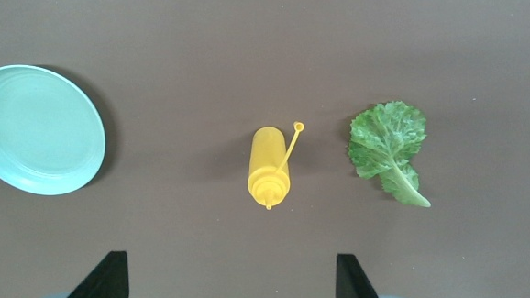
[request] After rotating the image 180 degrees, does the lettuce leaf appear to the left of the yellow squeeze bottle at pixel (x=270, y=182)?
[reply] yes
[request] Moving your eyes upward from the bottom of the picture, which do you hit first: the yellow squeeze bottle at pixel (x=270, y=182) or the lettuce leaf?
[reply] the yellow squeeze bottle
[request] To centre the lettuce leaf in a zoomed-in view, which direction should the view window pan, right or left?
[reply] right
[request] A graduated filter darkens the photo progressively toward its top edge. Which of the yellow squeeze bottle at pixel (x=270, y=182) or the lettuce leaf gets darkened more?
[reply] the lettuce leaf
